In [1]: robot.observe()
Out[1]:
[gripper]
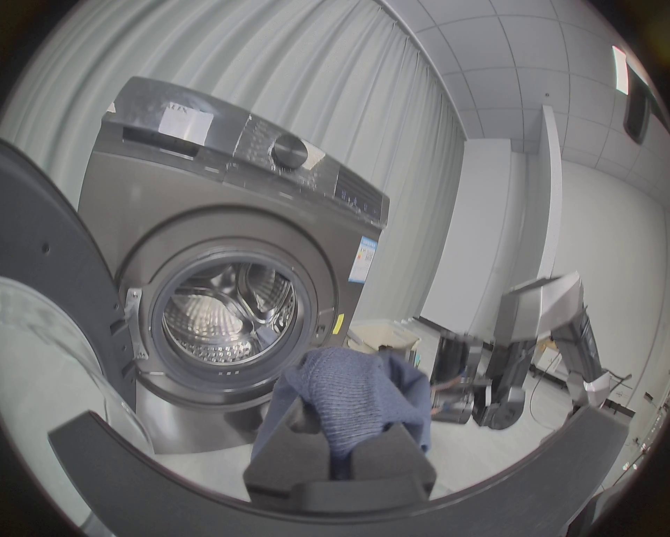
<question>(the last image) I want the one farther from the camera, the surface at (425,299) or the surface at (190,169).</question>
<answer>surface at (425,299)</answer>
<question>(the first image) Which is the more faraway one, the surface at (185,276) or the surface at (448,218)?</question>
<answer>surface at (448,218)</answer>
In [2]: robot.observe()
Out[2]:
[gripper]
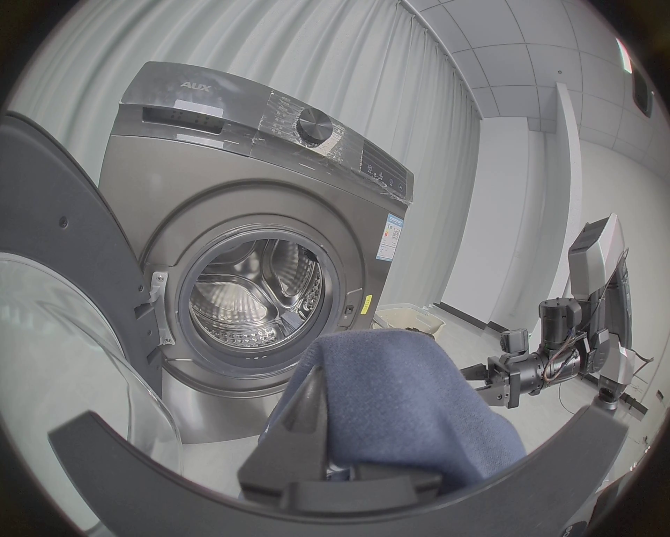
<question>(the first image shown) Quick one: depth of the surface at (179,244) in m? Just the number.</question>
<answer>0.21</answer>
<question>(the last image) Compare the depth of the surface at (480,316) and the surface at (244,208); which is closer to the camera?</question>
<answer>surface at (244,208)</answer>
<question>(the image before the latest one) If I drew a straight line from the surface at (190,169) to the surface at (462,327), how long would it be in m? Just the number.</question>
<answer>2.70</answer>
